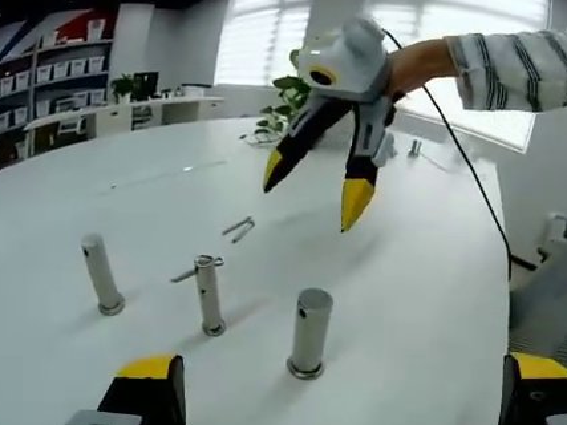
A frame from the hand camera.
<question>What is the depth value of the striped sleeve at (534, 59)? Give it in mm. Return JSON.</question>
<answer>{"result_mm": 167}</answer>
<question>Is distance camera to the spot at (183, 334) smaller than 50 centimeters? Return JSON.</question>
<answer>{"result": true}</answer>
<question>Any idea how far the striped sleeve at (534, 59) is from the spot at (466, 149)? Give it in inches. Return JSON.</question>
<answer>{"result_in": 47.7}</answer>
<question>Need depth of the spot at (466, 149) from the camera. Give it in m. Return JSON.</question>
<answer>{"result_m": 1.170}</answer>
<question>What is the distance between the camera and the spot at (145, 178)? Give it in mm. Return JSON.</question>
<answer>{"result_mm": 482}</answer>
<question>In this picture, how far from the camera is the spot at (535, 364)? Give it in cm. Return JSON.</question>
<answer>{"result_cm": 6.1}</answer>
